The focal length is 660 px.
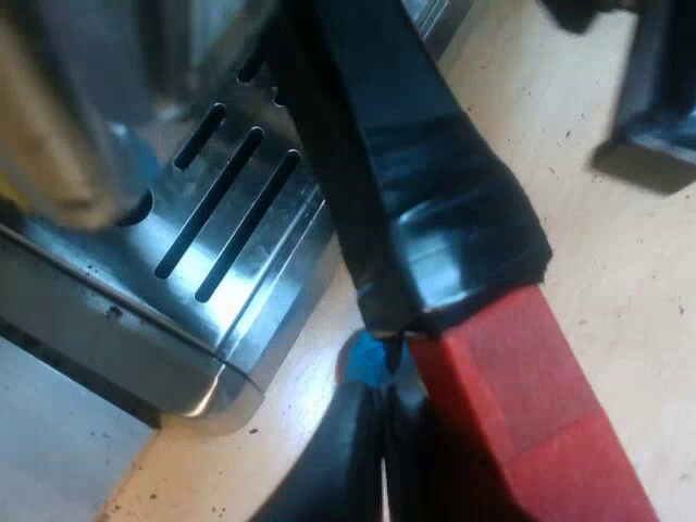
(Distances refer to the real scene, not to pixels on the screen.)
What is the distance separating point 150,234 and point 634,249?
0.229 metres

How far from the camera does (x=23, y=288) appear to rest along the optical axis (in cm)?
21.7

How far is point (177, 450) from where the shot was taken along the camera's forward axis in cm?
26.2

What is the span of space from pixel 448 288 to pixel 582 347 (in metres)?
0.238

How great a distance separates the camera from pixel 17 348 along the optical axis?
21.4 cm

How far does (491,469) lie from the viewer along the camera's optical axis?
3.36 inches

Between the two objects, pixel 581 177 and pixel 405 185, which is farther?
pixel 581 177

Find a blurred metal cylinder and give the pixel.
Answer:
(65, 131)

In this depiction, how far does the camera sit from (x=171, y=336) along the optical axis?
22.4cm

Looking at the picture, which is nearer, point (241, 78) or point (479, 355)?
point (479, 355)

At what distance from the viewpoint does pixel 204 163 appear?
0.789 ft

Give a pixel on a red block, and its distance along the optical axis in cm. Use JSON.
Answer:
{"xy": [523, 425], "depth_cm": 8.6}

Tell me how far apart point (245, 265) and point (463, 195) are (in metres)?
0.152

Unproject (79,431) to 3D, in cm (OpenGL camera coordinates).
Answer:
(-8.9, -4.9, -21.3)

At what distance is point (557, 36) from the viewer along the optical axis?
0.351m

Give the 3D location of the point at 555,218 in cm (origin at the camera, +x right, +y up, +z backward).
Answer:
(9.6, 2.9, -32.1)

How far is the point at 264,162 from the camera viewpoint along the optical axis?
246mm

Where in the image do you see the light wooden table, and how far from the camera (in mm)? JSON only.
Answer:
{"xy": [609, 251], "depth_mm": 322}

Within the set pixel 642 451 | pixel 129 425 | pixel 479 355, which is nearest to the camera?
pixel 479 355

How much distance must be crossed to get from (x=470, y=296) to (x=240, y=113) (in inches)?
7.13
